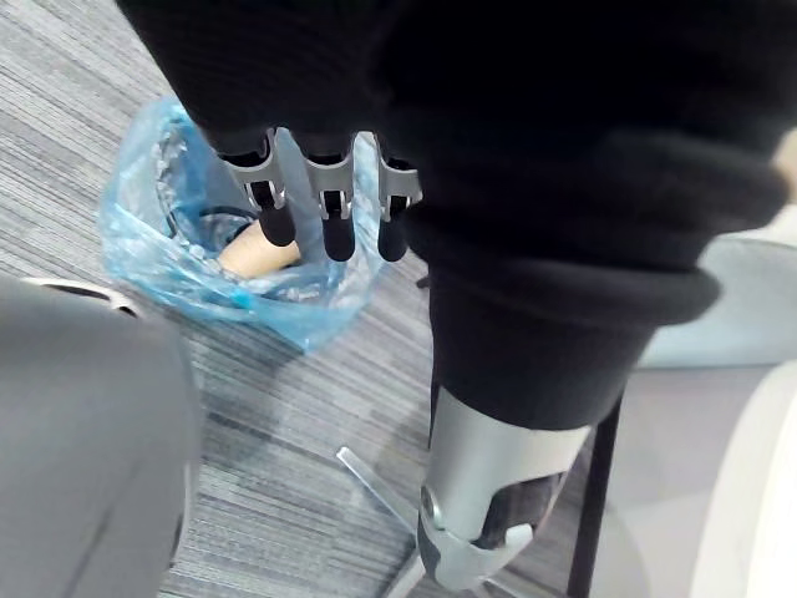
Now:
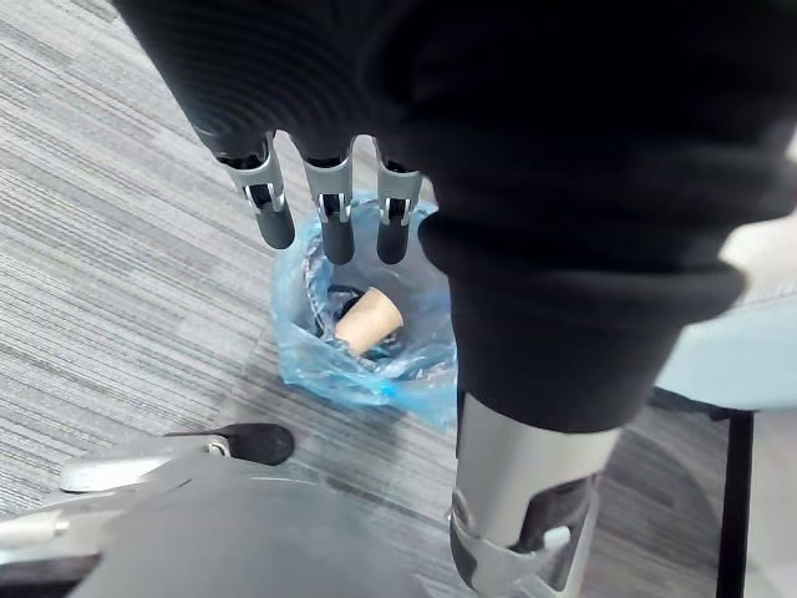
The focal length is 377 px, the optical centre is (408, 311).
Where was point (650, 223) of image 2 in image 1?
on the gripper
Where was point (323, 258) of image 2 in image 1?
[180, 148]
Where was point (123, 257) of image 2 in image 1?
out of view
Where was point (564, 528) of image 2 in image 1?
on the gripper
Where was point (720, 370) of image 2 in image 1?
hidden
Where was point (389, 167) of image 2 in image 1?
on the gripper
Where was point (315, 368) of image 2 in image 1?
[150, 262]
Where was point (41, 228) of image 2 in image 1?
out of view
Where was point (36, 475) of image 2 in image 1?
out of view
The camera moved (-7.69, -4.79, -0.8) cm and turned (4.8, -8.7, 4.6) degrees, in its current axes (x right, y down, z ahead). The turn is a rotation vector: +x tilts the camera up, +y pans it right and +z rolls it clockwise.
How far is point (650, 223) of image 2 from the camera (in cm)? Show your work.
In image 1: it moves with the camera, so can't triangulate
Estimated depth ≈ 5.2 cm
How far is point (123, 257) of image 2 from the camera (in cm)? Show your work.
In image 1: out of view, so can't triangulate
Estimated depth ≈ 54.5 cm
